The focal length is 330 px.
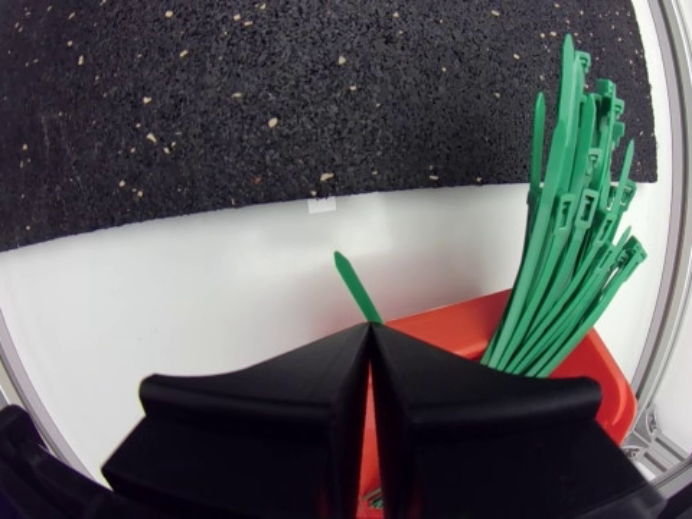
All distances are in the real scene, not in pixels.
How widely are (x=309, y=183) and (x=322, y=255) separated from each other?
0.042m

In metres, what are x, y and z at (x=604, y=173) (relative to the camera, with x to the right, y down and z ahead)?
(0.092, -0.030, 0.088)

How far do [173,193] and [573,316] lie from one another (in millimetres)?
199

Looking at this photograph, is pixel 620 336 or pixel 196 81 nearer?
pixel 196 81

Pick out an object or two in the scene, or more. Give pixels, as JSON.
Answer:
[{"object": "single green cable tie", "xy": [355, 289]}]

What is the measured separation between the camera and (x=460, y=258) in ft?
0.631

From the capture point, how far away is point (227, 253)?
0.554 ft

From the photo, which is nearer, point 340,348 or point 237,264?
point 340,348

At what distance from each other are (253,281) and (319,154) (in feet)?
0.253

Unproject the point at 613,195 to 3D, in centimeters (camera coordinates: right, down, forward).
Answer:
(10.6, -2.4, 9.6)

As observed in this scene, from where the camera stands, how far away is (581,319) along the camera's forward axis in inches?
4.87

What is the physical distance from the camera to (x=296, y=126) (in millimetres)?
147

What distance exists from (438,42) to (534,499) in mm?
190

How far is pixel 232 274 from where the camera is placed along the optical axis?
0.173 m

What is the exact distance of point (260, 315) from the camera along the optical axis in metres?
0.182

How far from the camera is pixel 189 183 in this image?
145mm

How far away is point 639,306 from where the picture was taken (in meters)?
0.255

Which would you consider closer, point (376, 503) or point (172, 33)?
point (172, 33)
